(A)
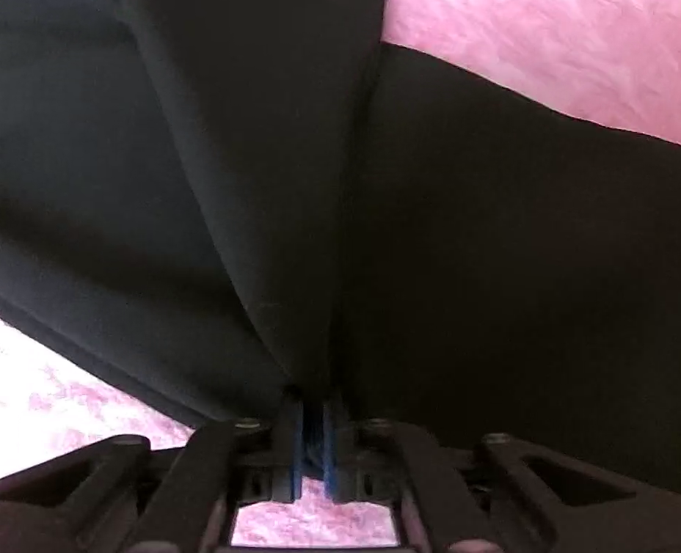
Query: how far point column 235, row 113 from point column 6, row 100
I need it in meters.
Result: 0.091 m
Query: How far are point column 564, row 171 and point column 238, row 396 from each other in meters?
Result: 0.188 m
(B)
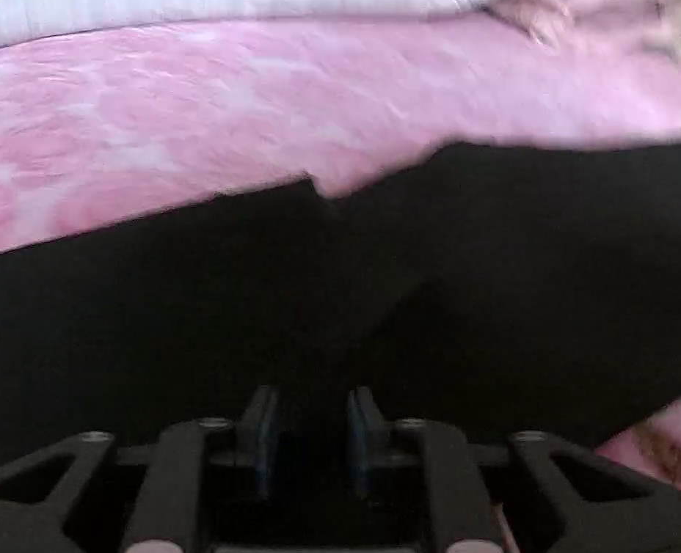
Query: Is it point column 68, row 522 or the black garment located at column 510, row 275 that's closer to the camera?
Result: Point column 68, row 522
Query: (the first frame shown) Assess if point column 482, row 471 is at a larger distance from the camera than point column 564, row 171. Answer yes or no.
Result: No
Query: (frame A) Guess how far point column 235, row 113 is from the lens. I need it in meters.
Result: 0.189 m
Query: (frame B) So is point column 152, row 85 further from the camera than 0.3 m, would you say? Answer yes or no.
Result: Yes
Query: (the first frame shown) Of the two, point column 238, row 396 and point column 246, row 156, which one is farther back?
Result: Point column 246, row 156
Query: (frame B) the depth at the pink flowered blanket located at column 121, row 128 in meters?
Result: 0.434 m
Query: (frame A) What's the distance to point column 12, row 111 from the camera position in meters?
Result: 0.171 m
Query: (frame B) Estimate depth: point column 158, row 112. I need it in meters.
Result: 0.469 m
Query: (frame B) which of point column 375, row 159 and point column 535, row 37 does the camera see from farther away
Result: Point column 535, row 37
